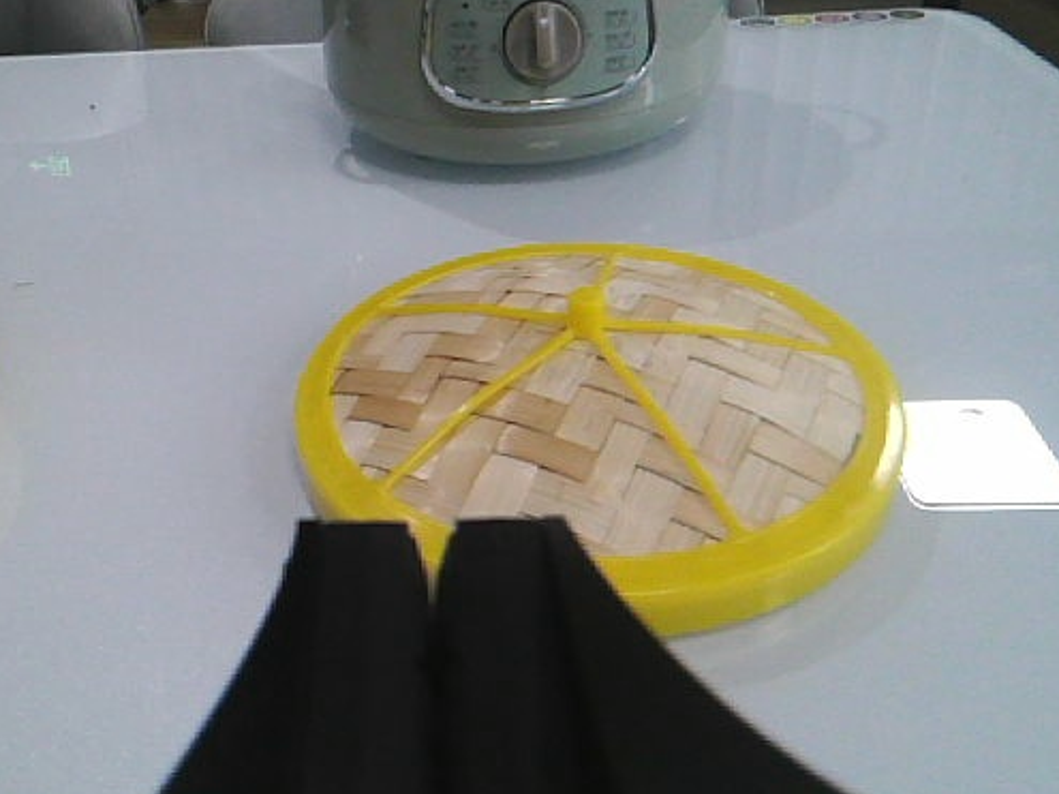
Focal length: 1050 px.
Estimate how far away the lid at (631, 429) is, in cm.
37.9
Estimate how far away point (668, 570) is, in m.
0.30
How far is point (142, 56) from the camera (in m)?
0.86
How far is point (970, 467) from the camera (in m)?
0.36
